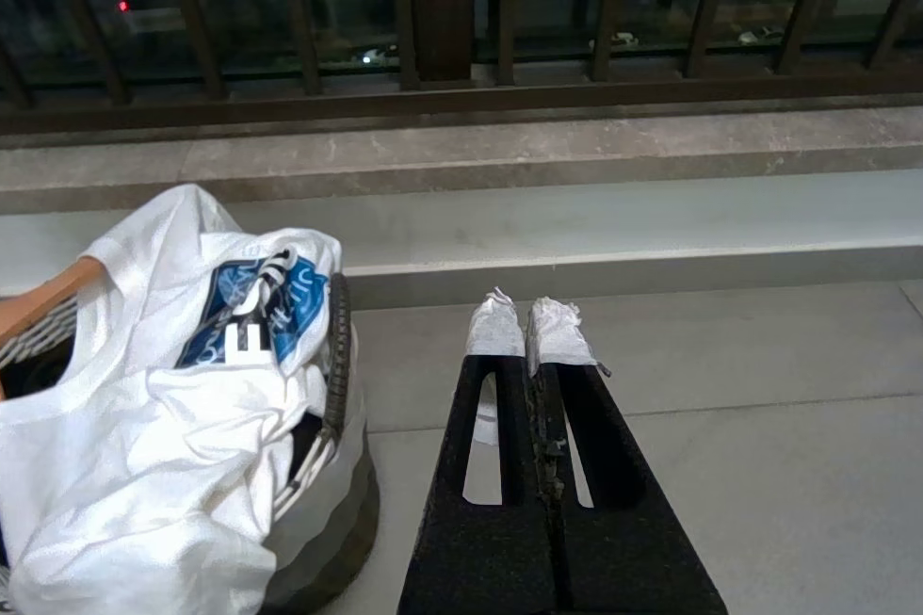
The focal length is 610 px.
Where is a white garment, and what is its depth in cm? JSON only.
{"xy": [139, 455], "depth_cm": 43.3}
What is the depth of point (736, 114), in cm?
85.9
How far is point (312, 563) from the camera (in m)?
0.591
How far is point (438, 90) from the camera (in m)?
0.825
